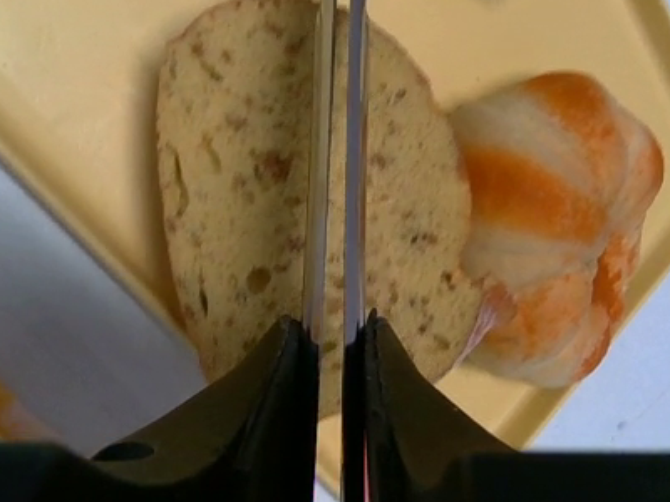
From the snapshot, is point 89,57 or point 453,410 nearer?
point 453,410

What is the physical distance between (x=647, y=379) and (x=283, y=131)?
8.46 inches

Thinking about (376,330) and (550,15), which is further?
(550,15)

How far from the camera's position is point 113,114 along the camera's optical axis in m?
0.182

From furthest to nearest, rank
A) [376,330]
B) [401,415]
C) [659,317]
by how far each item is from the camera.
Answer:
1. [659,317]
2. [376,330]
3. [401,415]

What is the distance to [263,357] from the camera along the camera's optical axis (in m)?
0.116

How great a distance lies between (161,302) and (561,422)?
176 mm

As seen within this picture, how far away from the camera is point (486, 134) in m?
0.194

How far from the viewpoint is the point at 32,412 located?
0.180m

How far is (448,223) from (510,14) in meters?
0.106

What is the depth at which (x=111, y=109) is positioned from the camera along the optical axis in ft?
0.596

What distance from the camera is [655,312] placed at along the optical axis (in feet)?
0.941

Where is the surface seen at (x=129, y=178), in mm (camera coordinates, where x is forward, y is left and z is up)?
(185, 57, 20)

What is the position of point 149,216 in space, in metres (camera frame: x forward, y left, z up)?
(0.188, 0.052, 0.010)

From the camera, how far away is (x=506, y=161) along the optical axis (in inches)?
7.40

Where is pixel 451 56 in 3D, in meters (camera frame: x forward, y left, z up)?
(0.225, -0.040, 0.067)

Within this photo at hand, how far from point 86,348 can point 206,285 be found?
47 mm

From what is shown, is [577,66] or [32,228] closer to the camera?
[32,228]

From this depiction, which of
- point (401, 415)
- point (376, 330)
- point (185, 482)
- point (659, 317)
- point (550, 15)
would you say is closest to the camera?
point (185, 482)

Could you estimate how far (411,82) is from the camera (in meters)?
0.171

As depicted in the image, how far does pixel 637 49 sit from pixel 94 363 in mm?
235

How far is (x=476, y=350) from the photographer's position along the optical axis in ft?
0.705

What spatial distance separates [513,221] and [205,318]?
8.9 cm
